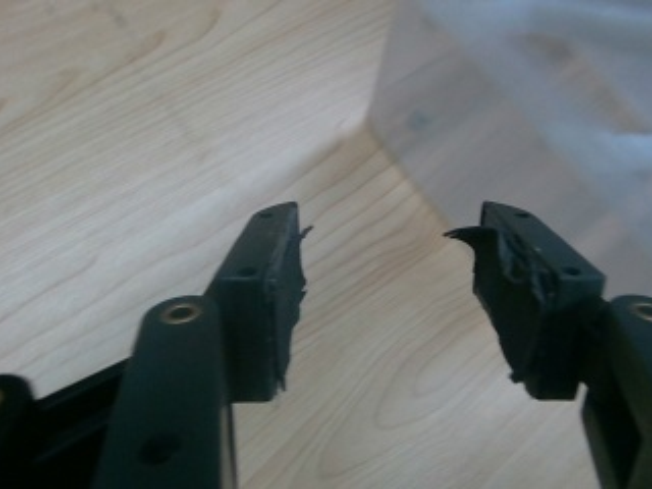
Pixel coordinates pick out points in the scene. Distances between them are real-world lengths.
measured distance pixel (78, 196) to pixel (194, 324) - 6.6 inches
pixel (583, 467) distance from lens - 7.3 inches
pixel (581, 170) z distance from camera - 4.9 inches
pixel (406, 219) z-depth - 8.6 inches
